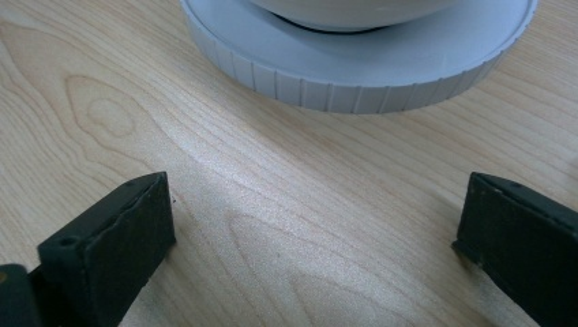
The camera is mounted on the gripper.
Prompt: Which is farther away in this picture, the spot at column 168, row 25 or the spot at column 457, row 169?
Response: The spot at column 168, row 25

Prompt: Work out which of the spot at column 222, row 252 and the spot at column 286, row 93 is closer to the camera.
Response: The spot at column 222, row 252

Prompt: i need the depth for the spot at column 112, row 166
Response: 10.7 cm

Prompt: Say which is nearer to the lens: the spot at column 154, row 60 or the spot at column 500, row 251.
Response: The spot at column 500, row 251

